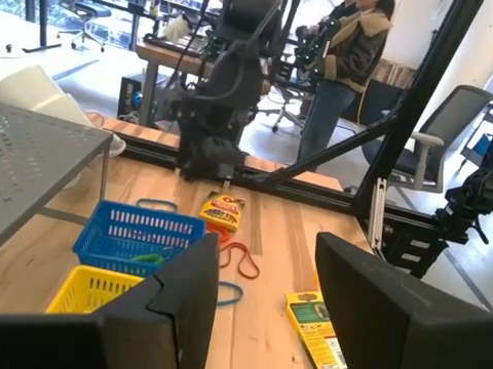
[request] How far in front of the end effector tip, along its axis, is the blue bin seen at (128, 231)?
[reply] around 0.34 metres
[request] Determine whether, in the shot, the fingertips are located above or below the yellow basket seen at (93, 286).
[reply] above
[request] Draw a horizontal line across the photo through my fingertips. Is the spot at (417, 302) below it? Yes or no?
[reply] yes
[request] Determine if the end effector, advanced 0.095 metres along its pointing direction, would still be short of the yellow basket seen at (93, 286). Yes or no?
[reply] yes
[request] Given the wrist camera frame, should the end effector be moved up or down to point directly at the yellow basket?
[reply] down
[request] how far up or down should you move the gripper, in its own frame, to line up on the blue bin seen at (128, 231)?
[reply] down by 0.17 metres
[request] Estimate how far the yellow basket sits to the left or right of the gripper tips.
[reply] left by 0.17 metres
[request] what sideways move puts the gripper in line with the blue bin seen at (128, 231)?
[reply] left by 0.18 metres
